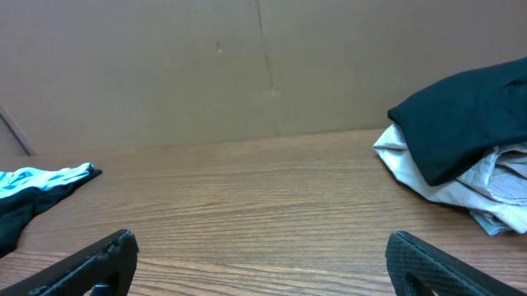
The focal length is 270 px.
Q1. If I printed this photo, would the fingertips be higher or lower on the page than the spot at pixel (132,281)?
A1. higher

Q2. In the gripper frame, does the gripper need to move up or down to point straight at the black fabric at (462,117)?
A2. down

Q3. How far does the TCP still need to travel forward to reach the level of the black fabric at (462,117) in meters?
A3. 0.212

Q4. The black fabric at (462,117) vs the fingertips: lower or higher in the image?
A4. higher

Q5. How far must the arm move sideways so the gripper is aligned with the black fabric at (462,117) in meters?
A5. right 0.223

